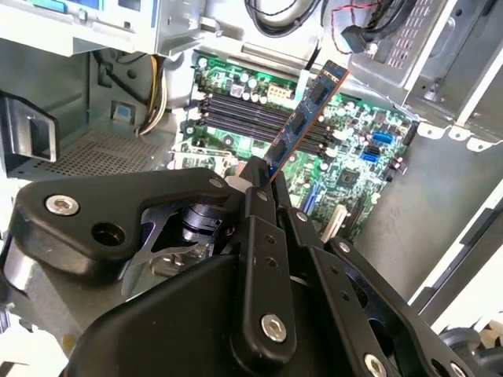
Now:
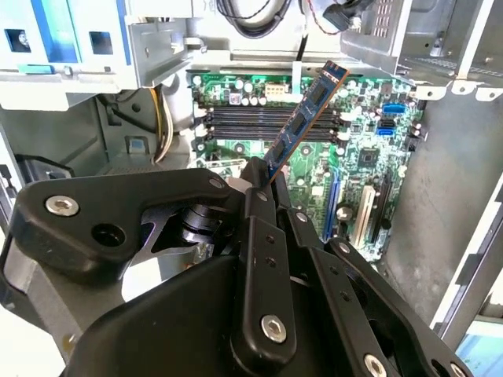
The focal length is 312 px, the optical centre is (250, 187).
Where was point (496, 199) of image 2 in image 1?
[460, 241]
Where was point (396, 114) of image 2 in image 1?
[383, 143]
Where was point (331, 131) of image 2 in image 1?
[320, 145]
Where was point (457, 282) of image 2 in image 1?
hidden
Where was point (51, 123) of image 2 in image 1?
[40, 66]
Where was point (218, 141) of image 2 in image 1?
[208, 129]
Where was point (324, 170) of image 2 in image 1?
[305, 181]
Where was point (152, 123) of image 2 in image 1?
[145, 94]
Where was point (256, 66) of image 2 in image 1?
[264, 64]
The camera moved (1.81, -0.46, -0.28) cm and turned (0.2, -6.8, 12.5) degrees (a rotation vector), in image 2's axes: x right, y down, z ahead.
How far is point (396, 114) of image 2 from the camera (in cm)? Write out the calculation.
In image 1: (383, 143)
Lens distortion: small
Without the rotation = (383, 143) rotated by (-0.2, 6.8, -12.5) degrees = (415, 108)
Shift in x = 415 − 396 = 19 px
Pixels from centre = 415 − 250 = 165 px
Depth = (focal length × move right − pixels from centre × move ahead) / shift = (312 × 1.81 − 165 × (-0.28)) / 19 = (564.72 − (-46.2)) / 19 = 610.92 / 19 = 32.2 cm
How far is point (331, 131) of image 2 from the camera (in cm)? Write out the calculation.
In image 1: (320, 145)
Lens distortion: small
Without the rotation = (320, 145) rotated by (-0.2, 6.8, -12.5) degrees = (349, 126)
Shift in x = 349 − 331 = 18 px
Pixels from centre = 349 − 250 = 99 px
Depth = (focal length × move right − pixels from centre × move ahead) / shift = (312 × 1.81 − 99 × (-0.28)) / 18 = (564.72 − (-27.72)) / 18 = 592.44 / 18 = 32.9 cm
